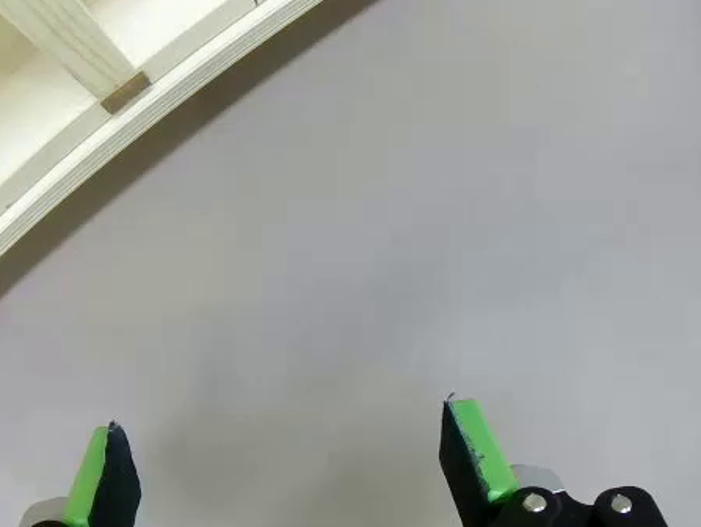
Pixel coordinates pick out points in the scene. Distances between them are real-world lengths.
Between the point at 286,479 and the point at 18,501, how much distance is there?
0.472 feet

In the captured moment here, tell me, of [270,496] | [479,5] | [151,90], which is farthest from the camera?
[479,5]

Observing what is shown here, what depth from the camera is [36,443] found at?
9.52 inches

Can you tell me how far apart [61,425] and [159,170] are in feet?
0.436

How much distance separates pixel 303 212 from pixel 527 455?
0.148m

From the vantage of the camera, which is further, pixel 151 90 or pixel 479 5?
pixel 479 5

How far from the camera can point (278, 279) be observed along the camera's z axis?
24.7cm

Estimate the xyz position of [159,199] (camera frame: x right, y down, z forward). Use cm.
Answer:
(-8.8, -2.9, 25.2)

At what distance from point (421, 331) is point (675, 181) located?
0.148 metres

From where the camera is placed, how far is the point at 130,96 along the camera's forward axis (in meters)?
0.199

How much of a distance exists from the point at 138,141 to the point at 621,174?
23.2 centimetres

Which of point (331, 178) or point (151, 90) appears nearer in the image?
point (151, 90)

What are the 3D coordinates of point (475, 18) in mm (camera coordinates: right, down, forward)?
(63, -120, 259)

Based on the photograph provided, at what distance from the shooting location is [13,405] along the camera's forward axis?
0.800 ft

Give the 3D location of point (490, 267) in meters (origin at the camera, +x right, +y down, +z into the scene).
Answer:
(0.062, 0.002, 0.246)

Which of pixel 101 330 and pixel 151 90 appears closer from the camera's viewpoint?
pixel 151 90

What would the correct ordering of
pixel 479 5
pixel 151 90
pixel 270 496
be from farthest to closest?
pixel 479 5
pixel 270 496
pixel 151 90

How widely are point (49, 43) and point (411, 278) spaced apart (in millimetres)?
171

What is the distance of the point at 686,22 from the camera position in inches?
10.13

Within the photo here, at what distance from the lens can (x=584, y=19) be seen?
258 millimetres

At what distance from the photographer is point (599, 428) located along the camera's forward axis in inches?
9.29

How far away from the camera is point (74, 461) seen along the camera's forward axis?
0.241 metres

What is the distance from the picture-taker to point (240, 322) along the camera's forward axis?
0.246m
